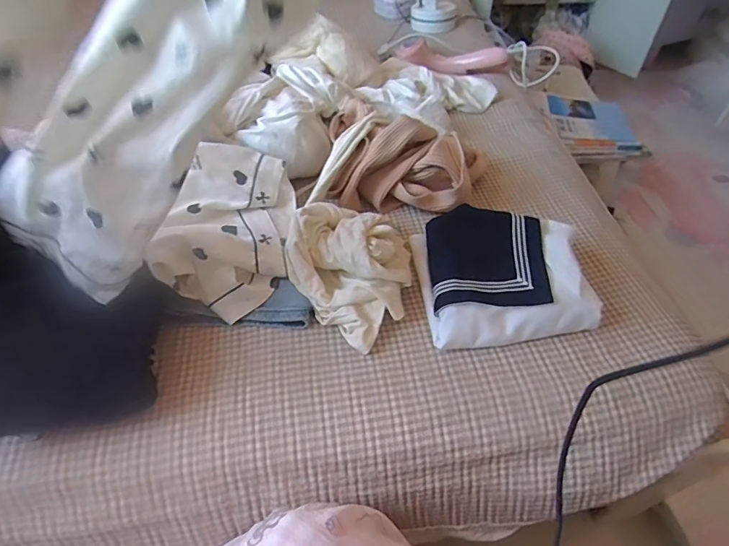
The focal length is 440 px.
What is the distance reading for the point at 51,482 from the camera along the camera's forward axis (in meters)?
0.498

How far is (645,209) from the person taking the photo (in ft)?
4.103

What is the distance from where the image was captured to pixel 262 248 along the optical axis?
0.644 meters

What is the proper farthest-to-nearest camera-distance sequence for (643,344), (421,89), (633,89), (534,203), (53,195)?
(633,89)
(421,89)
(534,203)
(643,344)
(53,195)

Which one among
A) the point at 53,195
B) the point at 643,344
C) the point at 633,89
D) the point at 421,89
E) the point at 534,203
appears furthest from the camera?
the point at 633,89

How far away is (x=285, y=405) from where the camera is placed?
0.538m

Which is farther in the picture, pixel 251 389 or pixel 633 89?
pixel 633 89

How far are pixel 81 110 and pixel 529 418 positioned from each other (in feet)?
1.953

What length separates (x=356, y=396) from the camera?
0.542 m

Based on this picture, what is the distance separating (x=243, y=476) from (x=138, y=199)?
321 mm

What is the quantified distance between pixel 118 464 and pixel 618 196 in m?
1.362

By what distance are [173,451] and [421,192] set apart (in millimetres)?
517

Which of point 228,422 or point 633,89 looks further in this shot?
point 633,89

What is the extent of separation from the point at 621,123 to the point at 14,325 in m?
1.267

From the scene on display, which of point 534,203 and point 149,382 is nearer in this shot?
point 149,382

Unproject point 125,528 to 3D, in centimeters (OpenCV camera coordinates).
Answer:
(-26.6, 28.6, 51.1)

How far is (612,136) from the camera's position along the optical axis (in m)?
1.104

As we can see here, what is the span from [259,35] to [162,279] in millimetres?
326

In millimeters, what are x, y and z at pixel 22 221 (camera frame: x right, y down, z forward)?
(-384, -58, 523)

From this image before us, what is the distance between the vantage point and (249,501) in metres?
0.518

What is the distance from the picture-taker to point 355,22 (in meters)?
1.248

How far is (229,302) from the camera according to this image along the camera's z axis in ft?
2.024

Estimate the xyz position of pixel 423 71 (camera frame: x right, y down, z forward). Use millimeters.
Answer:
(130, -438, 952)
